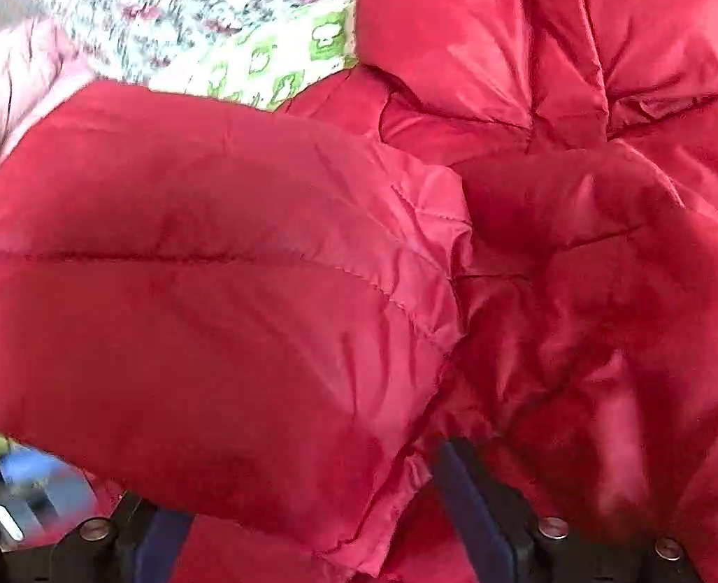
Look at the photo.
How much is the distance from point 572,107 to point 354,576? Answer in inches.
roughly 8.4 inches
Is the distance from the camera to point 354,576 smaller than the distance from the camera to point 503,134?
yes
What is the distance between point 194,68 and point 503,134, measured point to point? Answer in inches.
roughly 16.1 inches
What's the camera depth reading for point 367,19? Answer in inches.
roughly 9.5 inches
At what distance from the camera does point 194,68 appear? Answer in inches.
roughly 17.3 inches
